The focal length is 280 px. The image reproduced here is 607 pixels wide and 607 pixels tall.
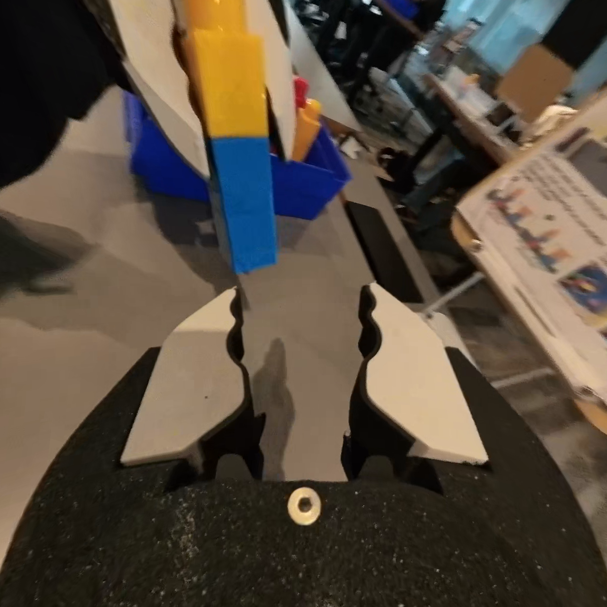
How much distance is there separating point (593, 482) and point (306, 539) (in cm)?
258.1

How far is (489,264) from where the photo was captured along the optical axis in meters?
0.345

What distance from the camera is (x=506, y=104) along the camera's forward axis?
160.0 cm

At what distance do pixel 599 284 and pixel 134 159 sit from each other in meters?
0.528

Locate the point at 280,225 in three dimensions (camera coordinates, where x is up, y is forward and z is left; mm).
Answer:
(127, 463, 38)

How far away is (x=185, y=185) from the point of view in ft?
1.231

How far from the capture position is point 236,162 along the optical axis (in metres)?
0.150

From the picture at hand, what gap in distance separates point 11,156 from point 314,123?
376 millimetres

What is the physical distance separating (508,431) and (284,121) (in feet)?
0.560

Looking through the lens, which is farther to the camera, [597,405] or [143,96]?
[597,405]

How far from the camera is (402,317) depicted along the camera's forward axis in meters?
0.102

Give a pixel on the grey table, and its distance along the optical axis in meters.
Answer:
[63,359], 0.235 meters

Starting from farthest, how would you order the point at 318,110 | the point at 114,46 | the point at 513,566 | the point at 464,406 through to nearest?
the point at 318,110 > the point at 114,46 > the point at 464,406 > the point at 513,566

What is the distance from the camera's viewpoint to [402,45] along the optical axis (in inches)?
112.22

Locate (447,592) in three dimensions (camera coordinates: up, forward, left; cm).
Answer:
(-4.1, 3.7, -2.0)

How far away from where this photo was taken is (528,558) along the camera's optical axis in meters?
0.043

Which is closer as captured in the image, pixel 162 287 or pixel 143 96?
pixel 143 96

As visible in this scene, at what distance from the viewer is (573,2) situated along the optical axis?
1316mm
